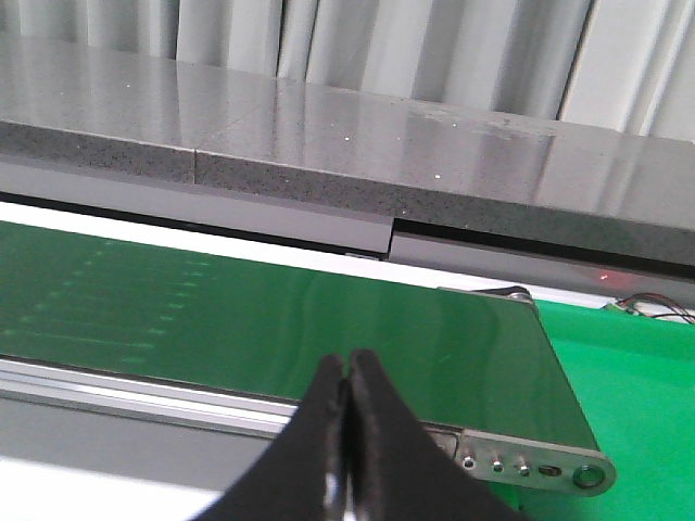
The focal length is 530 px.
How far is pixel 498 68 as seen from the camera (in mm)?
1037

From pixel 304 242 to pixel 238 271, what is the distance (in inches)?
8.79

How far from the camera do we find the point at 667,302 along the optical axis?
0.58 meters

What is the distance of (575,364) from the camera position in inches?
18.18

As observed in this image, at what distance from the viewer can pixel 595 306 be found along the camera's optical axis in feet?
1.88

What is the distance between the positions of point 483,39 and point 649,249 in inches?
24.87

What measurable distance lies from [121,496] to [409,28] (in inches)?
37.88

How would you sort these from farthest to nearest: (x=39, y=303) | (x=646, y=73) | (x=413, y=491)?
(x=646, y=73)
(x=39, y=303)
(x=413, y=491)

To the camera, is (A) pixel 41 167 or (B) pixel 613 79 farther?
(B) pixel 613 79

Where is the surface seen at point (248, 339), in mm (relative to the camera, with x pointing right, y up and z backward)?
(-58, -55, -322)

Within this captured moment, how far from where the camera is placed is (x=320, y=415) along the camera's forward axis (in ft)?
0.28

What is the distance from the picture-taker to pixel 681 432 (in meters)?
0.40

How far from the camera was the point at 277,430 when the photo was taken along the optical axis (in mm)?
283

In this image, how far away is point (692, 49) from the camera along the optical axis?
101.1cm

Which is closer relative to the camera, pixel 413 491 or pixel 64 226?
pixel 413 491

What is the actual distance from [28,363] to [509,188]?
0.48 metres

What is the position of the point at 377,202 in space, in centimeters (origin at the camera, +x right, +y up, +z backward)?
(3.6, 4.8, -56.6)

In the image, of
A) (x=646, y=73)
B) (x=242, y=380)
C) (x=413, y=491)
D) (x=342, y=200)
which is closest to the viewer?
(x=413, y=491)

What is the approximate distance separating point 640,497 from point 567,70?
917 millimetres

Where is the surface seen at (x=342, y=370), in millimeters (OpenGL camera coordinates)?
(0, -23, -102)

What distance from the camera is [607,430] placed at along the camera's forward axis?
0.39m

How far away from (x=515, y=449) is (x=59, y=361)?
0.24 m

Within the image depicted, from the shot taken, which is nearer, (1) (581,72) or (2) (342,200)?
(2) (342,200)
